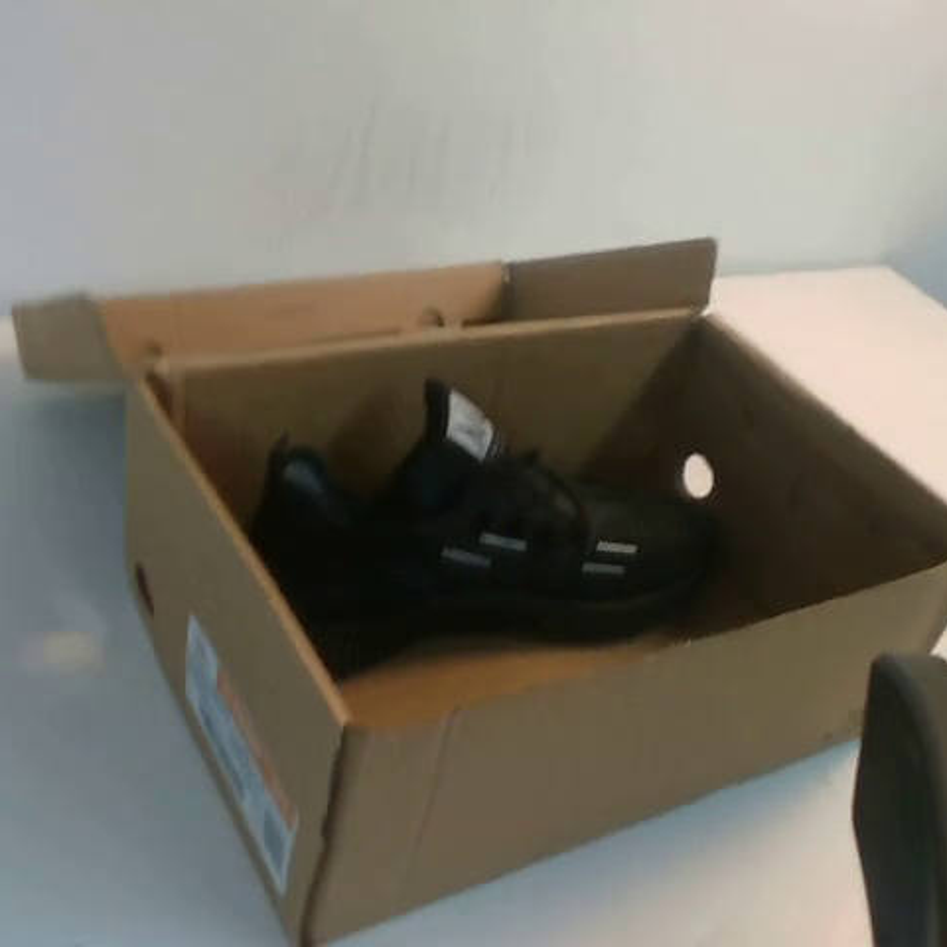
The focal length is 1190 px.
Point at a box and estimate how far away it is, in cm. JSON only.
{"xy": [387, 790], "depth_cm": 39.2}
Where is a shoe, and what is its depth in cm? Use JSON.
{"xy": [480, 541], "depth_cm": 54.6}
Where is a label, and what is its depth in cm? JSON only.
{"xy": [221, 715], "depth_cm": 46.7}
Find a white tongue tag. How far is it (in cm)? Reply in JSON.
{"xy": [470, 433], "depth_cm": 54.2}
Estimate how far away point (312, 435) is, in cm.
56.8
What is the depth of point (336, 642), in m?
0.538
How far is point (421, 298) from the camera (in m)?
0.784
